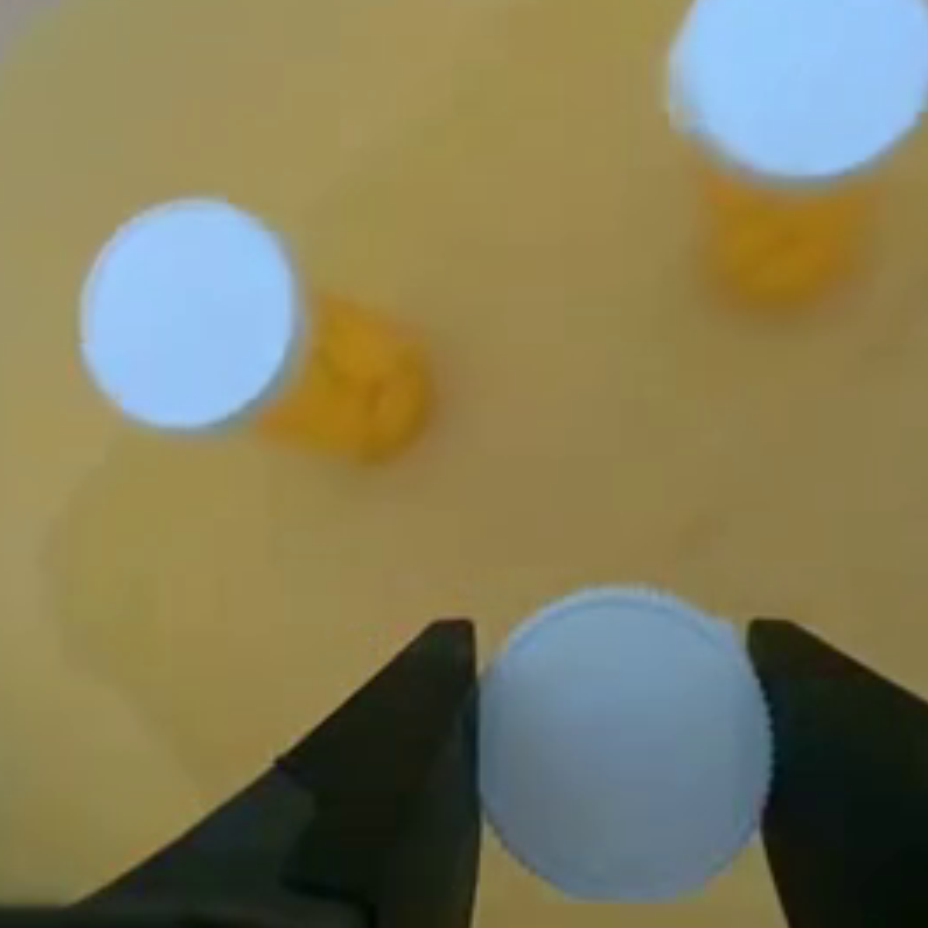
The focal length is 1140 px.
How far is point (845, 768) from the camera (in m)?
0.08
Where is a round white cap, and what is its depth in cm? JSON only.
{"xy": [194, 313], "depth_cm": 12.3}
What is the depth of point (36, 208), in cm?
19.8
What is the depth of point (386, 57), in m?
0.19
